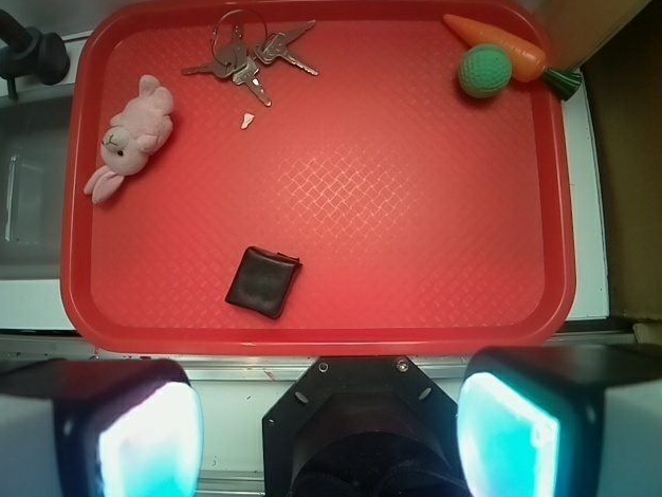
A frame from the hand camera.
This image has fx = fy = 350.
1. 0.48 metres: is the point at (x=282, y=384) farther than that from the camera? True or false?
False
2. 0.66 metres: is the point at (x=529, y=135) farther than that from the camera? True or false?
False
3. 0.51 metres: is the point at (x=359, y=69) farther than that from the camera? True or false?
False
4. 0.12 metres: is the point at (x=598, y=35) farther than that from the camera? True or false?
True
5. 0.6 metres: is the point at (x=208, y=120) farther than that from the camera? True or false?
False
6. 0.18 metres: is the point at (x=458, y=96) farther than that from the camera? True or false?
True
